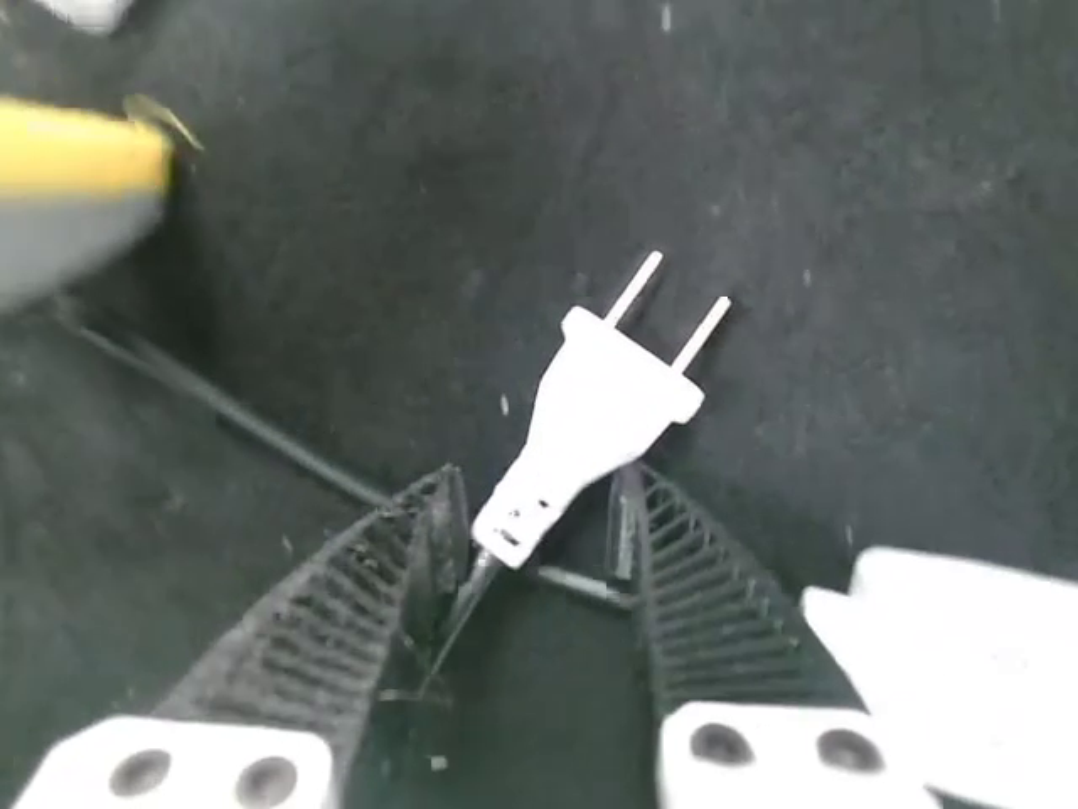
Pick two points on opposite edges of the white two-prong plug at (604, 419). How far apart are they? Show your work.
Real size ~ 2.0 cm
Edges: (537, 389), (654, 441)
Size in the image = sqrt((654 - 537)**2 + (441 - 389)**2) = 128 px
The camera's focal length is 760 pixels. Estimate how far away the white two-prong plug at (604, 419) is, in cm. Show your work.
Depth = focal length * real size / size in the image = 760 * 2.0 / 128 = 11.9 cm
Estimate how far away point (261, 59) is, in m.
0.133
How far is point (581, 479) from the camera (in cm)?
11.8
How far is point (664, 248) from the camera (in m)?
0.126
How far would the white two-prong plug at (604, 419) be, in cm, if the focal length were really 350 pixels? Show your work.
Depth = focal length * real size / size in the image = 350 * 2.0 / 128 = 5.5 cm
